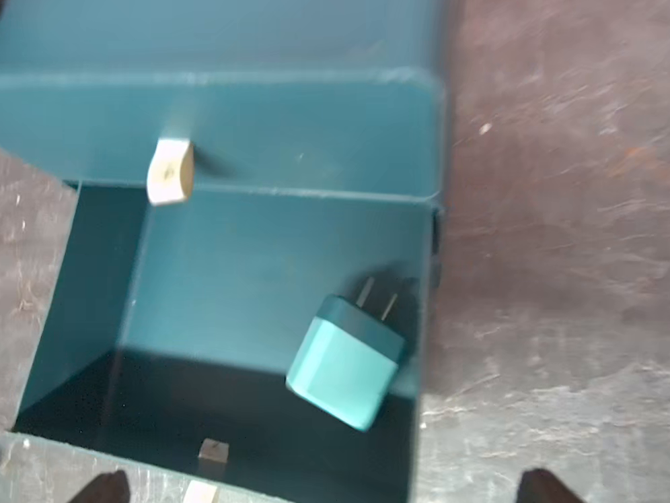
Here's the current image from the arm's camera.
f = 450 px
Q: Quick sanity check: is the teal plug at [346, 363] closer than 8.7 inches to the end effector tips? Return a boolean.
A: true
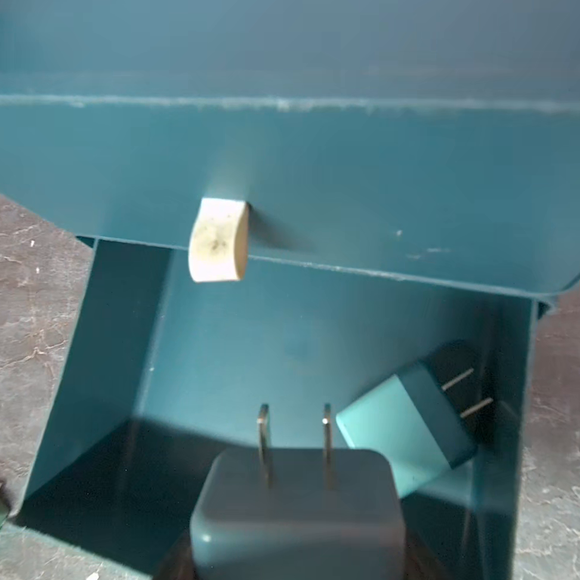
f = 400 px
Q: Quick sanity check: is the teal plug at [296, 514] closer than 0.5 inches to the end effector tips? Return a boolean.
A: false
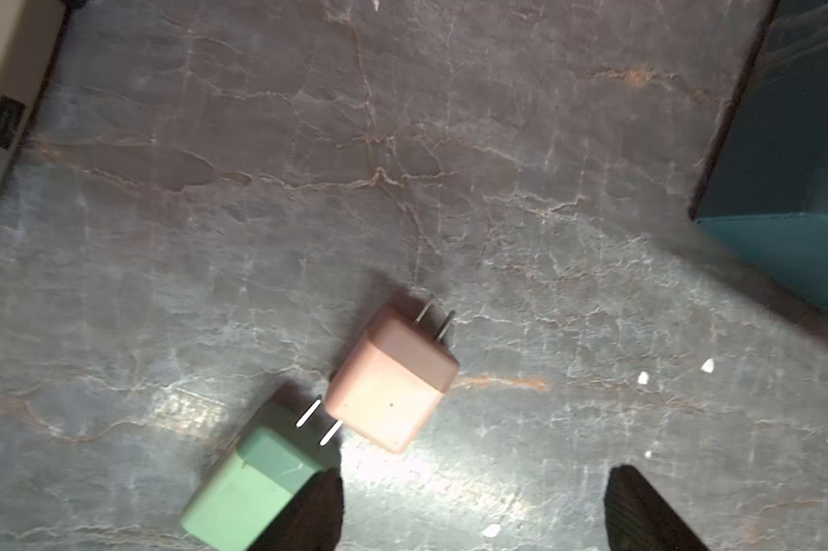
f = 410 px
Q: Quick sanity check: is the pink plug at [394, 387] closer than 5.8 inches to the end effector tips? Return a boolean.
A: true
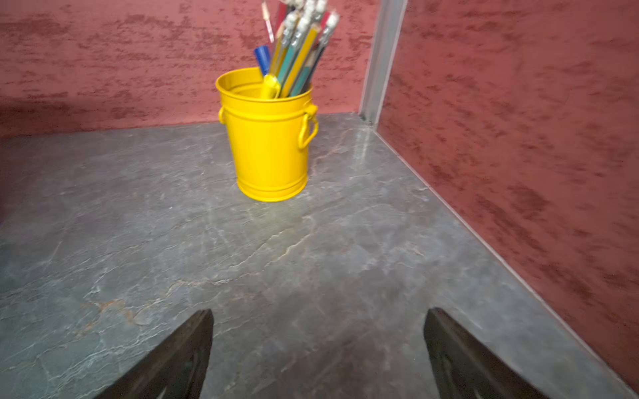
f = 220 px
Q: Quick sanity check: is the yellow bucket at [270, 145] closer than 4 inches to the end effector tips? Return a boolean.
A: false
